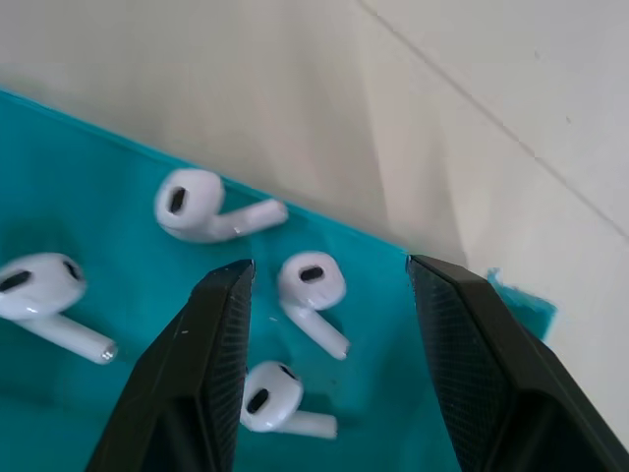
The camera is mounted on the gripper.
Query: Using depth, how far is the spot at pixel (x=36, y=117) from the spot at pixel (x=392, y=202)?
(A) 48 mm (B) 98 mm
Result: (B)
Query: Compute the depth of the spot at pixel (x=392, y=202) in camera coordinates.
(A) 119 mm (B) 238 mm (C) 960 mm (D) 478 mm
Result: (A)
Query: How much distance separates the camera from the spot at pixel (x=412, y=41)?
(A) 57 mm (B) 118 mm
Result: (B)
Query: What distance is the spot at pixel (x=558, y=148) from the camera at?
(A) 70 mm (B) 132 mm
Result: (B)
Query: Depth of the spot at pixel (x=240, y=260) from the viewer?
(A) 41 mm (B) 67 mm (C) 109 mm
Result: (C)
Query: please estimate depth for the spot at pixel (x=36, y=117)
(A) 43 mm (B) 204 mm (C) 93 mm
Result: (C)
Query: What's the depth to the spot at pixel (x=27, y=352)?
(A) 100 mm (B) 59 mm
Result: (A)
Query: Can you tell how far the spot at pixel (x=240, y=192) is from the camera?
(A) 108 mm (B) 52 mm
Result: (A)
